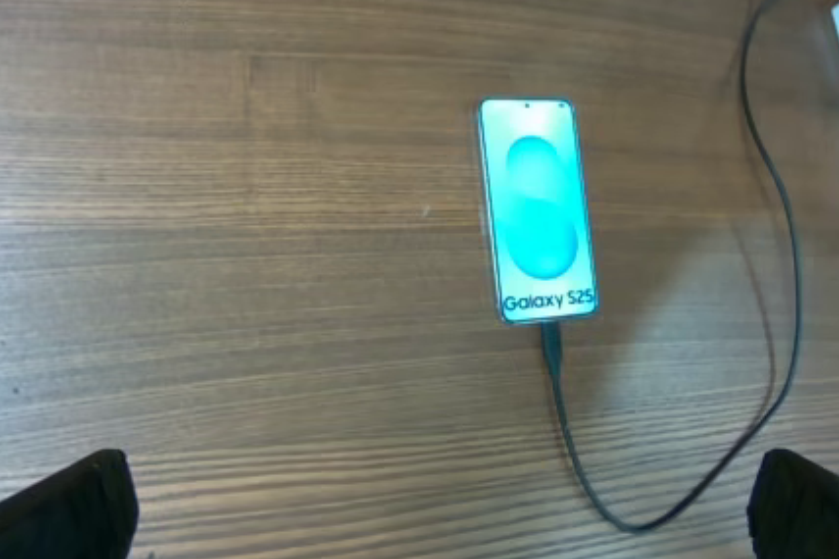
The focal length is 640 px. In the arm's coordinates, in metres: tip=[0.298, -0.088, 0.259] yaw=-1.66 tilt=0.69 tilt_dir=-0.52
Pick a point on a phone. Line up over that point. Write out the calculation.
Phone: at (528, 128)
Where the gripper would land: (281, 392)
Offset right in the picture ≈ 0.147 m
Offset up in the picture ≈ 0.170 m
Picture right, in the arm's axes = (cos(yaw), sin(yaw)) = (cos(-1.66), sin(-1.66)) = (-0.089, -0.996)
Picture up, in the arm's axes = (-sin(yaw), cos(yaw)) = (0.996, -0.089)
Move = offset right * picture right + offset up * picture up = 0.147 * (-0.089, -0.996) + 0.170 * (0.996, -0.089) = (0.156, -0.162) m
Goal = tip + move = (0.298, -0.088) + (0.156, -0.162) = (0.454, -0.250) m
Length of the move = sqrt(0.156^2 + (-0.162)^2) = 0.225 m
Lined up before the move (within 0.02 m)? 0.225 >= 0.02, so no
